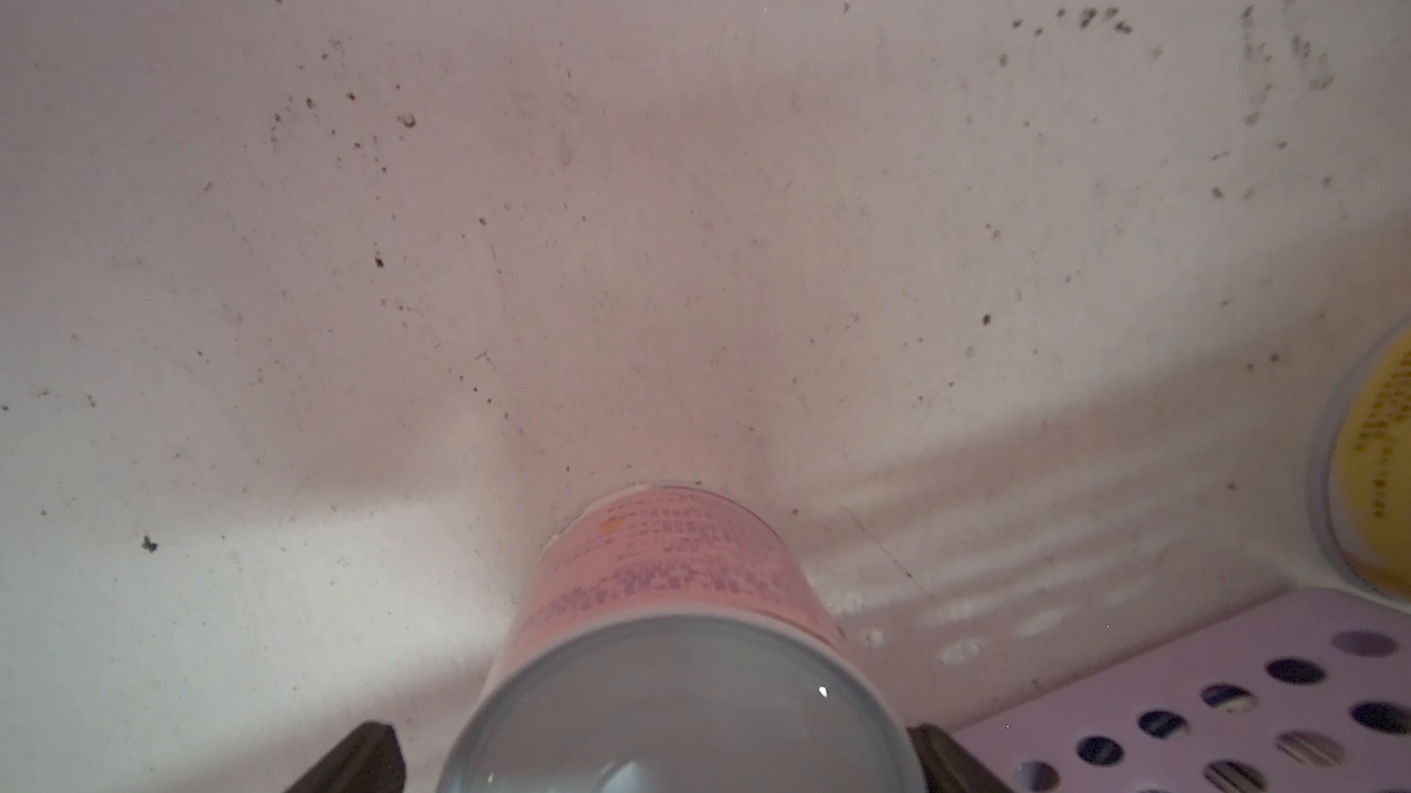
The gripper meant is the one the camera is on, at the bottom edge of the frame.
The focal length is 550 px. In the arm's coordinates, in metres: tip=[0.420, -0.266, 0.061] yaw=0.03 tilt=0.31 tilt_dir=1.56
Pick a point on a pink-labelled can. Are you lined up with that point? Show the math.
Pink-labelled can: at (682, 790)
Where the gripper would land: (645, 756)
Offset right in the picture ≈ 0.006 m
Offset up in the picture ≈ 0.003 m
Picture right, in the arm's axes = (cos(yaw), sin(yaw)) = (cos(0.03), sin(0.03)) = (1.000, 0.030)
Picture up, in the arm's axes = (-sin(yaw), cos(yaw)) = (-0.030, 1.000)
Move = offset right × picture right + offset up × picture up = 0.006 × (1.000, 0.030) + 0.003 × (-0.030, 1.000) = (0.006, 0.003) m
Goal = tip + move = (0.420, -0.266) + (0.006, 0.003) = (0.426, -0.263) m
Distance to move = √(0.006² + 0.003²) = 0.007 m
Lined up (within 0.02 m)? 0.007 < 0.02, so yes
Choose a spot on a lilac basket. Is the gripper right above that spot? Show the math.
Lilac basket: at (1232, 767)
Where the gripper would land: (645, 756)
Offset right in the picture ≈ 0.115 m
Offset up in the picture ≈ -0.011 m
Picture right, in the arm's axes = (cos(yaw), sin(yaw)) = (cos(0.03), sin(0.03)) = (1.000, 0.030)
Picture up, in the arm's axes = (-sin(yaw), cos(yaw)) = (-0.030, 1.000)
Move = offset right × picture right + offset up × picture up = 0.115 × (1.000, 0.030) + (-0.011) × (-0.030, 1.000) = (0.115, -0.008) m
Goal = tip + move = (0.420, -0.266) + (0.115, -0.008) = (0.535, -0.274) m
Distance to move = √(0.115² + (-0.008)²) = 0.115 m
Lined up (within 0.02 m)? 0.115 ≥ 0.02, so no
